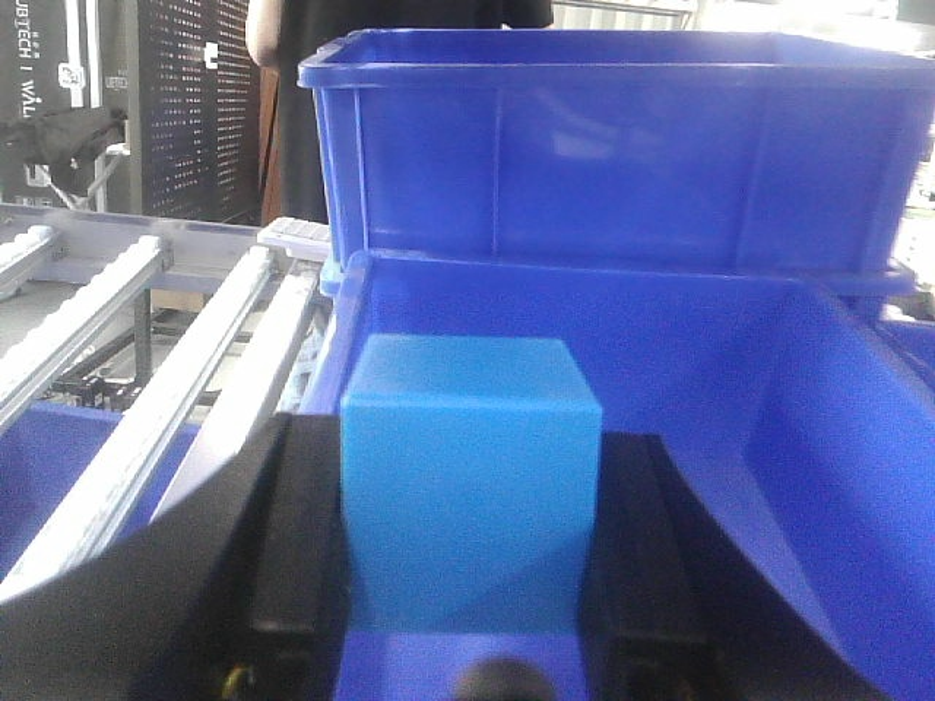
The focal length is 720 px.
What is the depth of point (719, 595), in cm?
8.0
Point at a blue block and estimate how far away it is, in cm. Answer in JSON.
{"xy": [472, 434], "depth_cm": 9.7}
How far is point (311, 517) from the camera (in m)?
0.095
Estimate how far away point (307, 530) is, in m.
0.092
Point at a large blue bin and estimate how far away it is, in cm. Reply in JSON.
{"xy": [699, 152], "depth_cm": 50.3}
